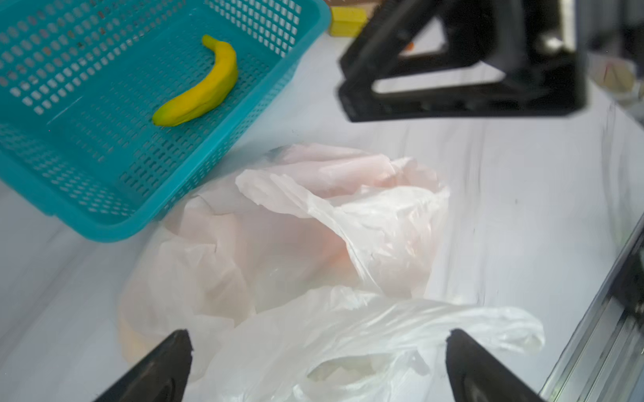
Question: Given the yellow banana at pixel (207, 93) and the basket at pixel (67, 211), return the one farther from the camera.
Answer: yellow banana

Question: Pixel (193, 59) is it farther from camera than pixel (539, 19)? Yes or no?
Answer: Yes.

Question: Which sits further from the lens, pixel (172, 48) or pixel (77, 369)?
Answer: pixel (172, 48)

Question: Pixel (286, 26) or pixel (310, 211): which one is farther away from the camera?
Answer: pixel (286, 26)

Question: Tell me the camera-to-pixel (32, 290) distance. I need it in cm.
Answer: 27.8

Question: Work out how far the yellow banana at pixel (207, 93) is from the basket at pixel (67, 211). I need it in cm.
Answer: 20.1

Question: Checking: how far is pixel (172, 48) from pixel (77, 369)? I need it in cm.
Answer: 39.5

